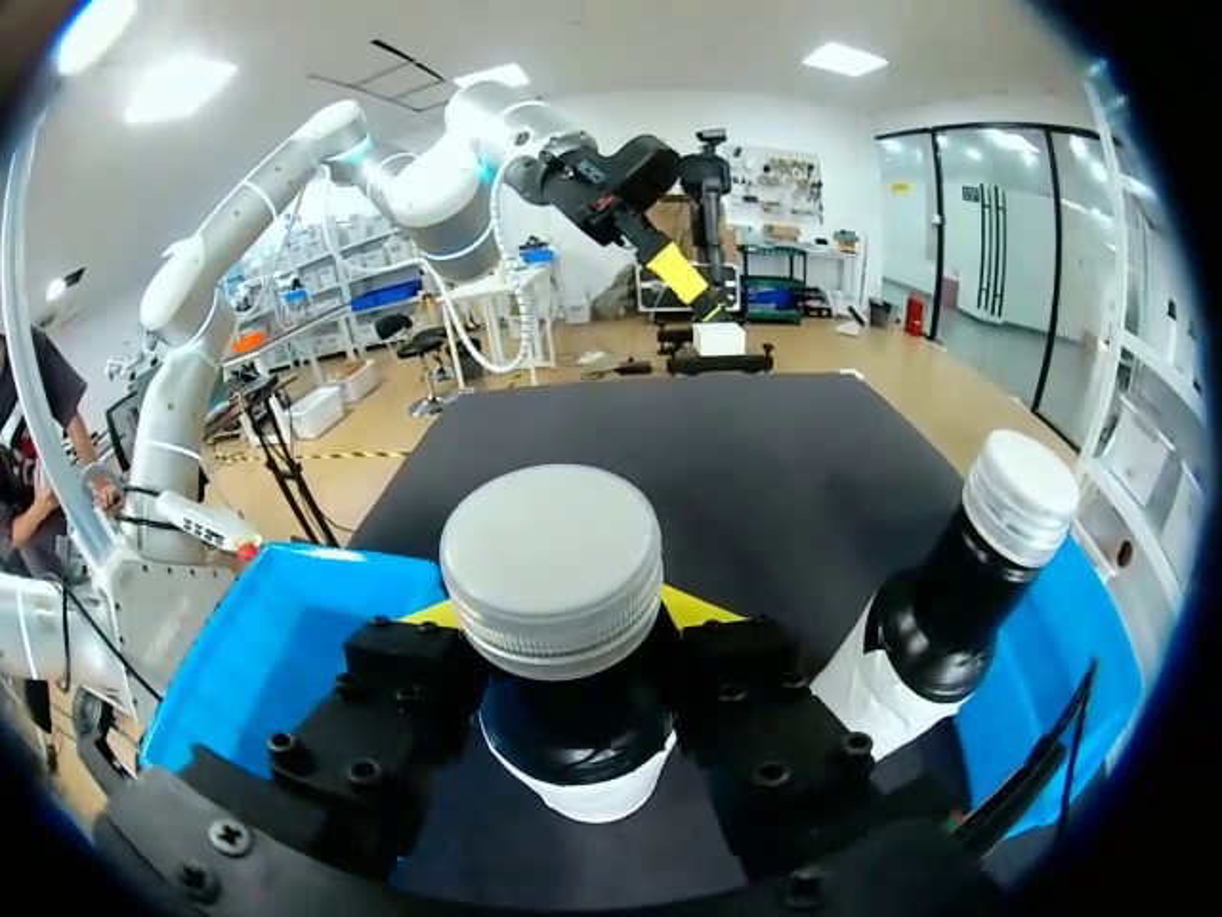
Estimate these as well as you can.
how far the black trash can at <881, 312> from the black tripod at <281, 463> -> 187.0 inches
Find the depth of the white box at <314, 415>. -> 88.1 inches
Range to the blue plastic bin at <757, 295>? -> 135.4 inches
